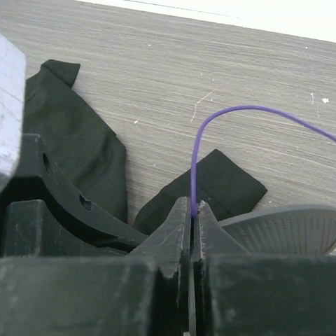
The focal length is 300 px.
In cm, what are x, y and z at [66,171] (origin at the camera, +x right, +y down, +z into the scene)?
(-13.0, 0.4, 40.8)

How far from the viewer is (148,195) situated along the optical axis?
1.272 feet

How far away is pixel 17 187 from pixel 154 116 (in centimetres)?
33.9

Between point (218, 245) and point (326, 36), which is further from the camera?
point (326, 36)

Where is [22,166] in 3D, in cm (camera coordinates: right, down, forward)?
(-4.9, 0.0, 10.8)

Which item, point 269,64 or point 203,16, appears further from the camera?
point 203,16

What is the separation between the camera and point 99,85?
0.483 metres

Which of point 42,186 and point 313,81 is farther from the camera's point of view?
point 313,81

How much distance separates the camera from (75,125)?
0.447 metres

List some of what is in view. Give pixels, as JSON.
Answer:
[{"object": "cable", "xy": [270, 110]}]

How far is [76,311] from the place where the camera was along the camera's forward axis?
1.26 inches

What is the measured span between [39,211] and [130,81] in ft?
1.322

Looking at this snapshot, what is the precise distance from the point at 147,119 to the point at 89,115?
0.086 m

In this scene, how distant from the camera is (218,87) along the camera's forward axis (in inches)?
17.07

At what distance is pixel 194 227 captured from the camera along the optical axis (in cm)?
11.0

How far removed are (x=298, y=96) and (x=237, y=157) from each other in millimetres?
124

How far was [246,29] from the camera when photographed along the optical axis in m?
0.468

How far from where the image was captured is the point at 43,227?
0.099 m
